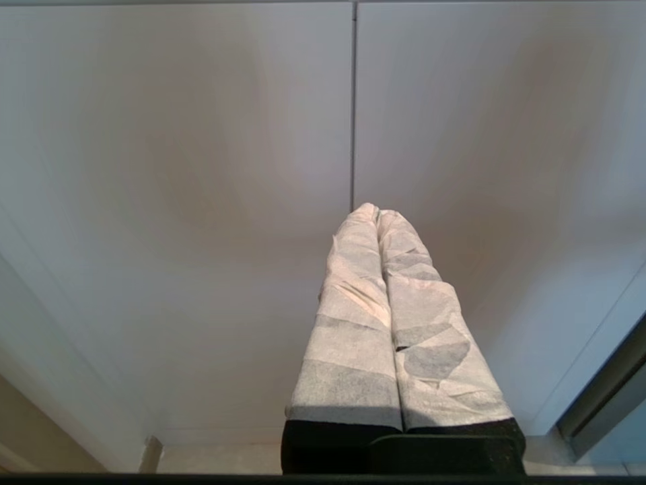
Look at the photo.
[request] Which of the spot at (519, 221) and the spot at (597, 144) is the camera farther from?
[reply] the spot at (519, 221)
[request] How far is the spot at (525, 114) from where the picture was taken?
[reply] 477 millimeters
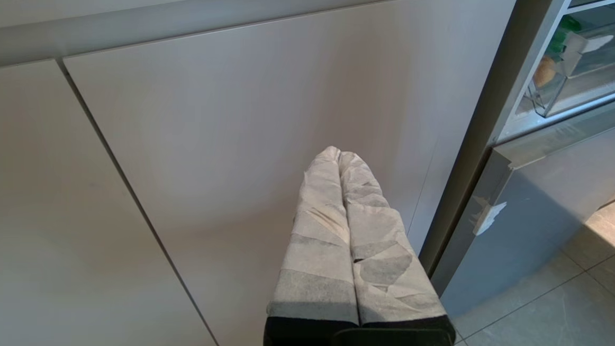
[request] Which of the spot at (17, 282) and the potato @ (543, 71) is the camera farther from?
[reply] the potato @ (543, 71)
[request] How far is the spot at (183, 66) from where the picture was taken?
[reply] 331 millimeters
